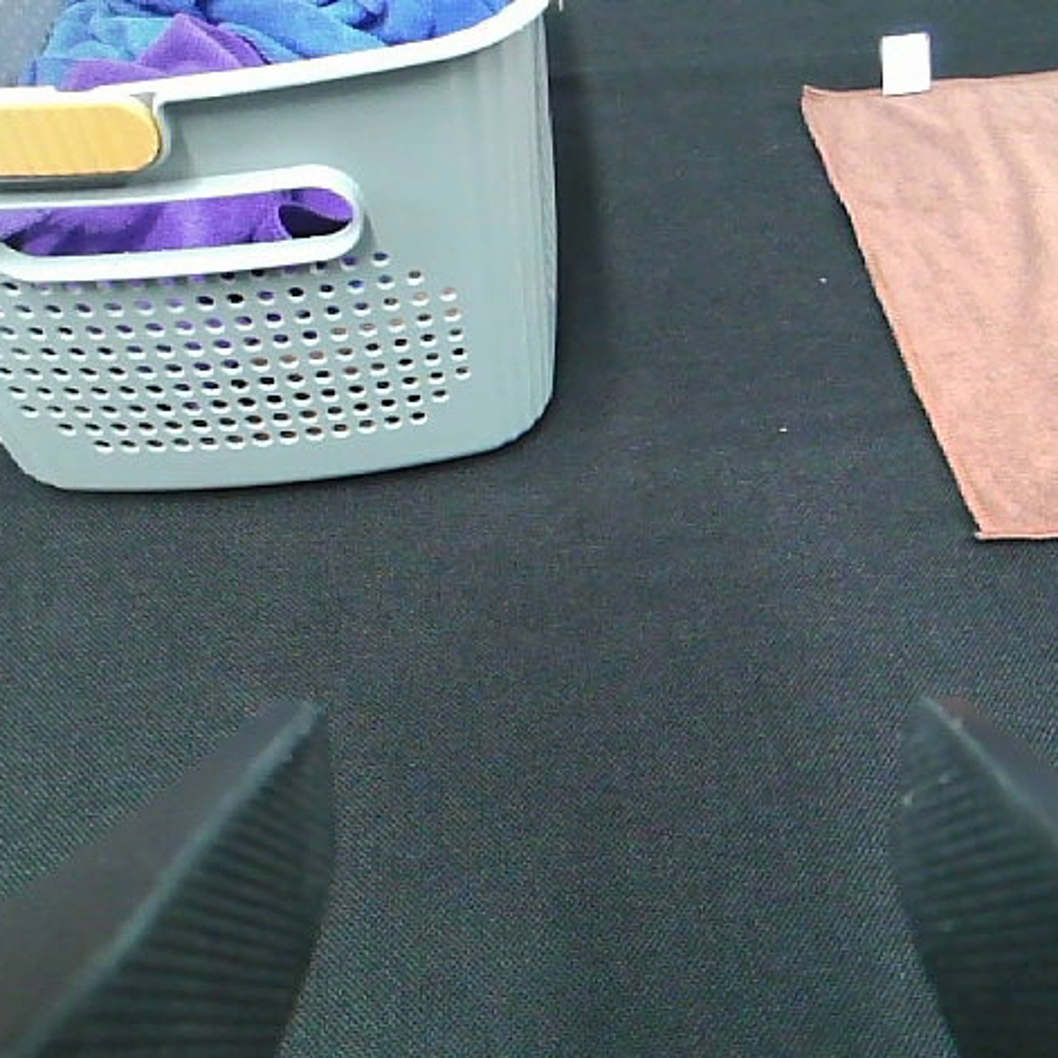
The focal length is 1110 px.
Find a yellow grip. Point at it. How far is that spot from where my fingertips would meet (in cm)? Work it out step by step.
Where the fingertips would meet: pixel (610, 781), depth ≈ 12.1 cm
Yellow grip: pixel (21, 140), depth ≈ 32.3 cm
Forward = object depth - fingertip depth = 32.3 - 12.1 = 20.2 cm
Right of the fingertips ≈ -17.0 cm
Down from the fingertips ≈ -13.3 cm
Straight-line distance = √(forward² + right² + down²) = √(20.2² + (-17.0)² + (-13.3)²) = 29.6 cm
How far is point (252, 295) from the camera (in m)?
0.382
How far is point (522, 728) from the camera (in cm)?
39.5
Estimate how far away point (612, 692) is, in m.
0.404
